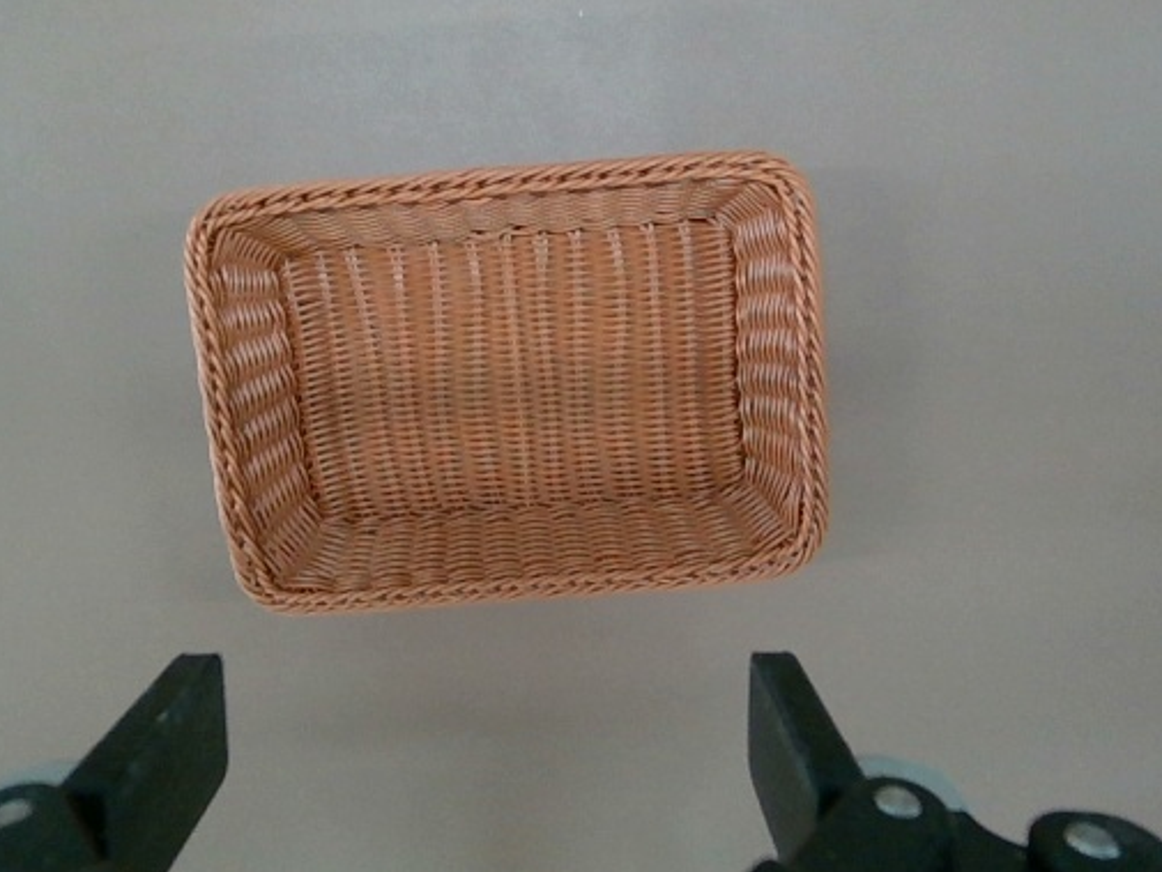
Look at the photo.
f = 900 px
- From the image, estimate how long the brown basket really is.
Options: 340 mm | 158 mm | 729 mm | 1566 mm
- 340 mm
- depth of the brown basket
Options: 549 mm | 1076 mm | 2108 mm | 281 mm
- 549 mm
- Do you know how wide the brown basket is?
Options: 239 mm | 354 mm
- 239 mm
